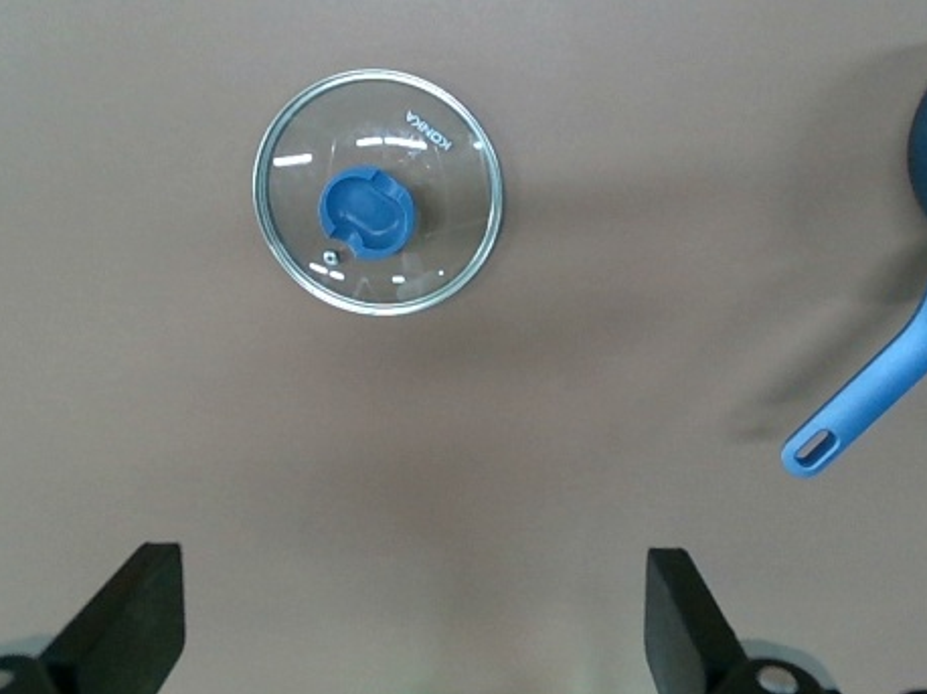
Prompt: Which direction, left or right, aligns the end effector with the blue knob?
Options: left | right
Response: left

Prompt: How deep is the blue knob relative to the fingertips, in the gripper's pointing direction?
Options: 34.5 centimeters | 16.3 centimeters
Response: 34.5 centimeters

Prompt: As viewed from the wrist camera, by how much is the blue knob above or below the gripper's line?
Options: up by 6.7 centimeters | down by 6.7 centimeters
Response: up by 6.7 centimeters

